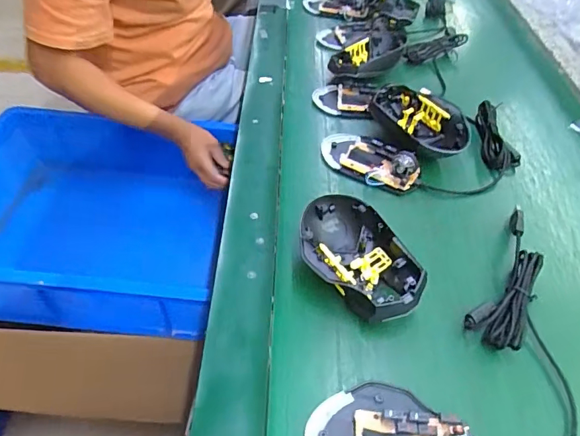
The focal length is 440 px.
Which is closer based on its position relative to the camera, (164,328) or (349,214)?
(349,214)

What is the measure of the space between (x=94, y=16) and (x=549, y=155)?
654 mm

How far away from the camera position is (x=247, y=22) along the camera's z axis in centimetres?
98.7

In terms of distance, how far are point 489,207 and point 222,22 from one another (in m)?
0.640

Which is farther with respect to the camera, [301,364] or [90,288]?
[90,288]

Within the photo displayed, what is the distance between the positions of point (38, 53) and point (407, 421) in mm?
704

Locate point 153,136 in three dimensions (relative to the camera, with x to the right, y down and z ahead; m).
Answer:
(-0.250, -0.148, 0.810)

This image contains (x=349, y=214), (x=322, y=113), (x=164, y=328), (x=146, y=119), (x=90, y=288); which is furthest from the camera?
(x=146, y=119)

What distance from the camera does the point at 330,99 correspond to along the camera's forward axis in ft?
1.853

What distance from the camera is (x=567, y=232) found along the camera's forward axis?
428 mm

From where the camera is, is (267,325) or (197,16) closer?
(267,325)

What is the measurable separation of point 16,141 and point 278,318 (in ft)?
2.426

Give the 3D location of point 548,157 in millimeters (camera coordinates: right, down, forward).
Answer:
(295, -69, 507)

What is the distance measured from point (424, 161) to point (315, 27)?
339 mm

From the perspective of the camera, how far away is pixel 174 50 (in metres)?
0.819

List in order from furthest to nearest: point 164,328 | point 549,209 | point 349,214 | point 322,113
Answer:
point 164,328 → point 322,113 → point 549,209 → point 349,214

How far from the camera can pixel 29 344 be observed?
2.325 feet

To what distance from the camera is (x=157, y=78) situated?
0.849 meters

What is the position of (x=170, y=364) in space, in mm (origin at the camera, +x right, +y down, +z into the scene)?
(-193, 238, 719)

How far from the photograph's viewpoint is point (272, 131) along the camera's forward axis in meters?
0.521

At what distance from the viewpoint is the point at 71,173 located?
0.872 m

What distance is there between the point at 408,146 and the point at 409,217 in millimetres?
87

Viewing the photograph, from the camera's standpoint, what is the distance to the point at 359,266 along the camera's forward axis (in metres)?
0.366
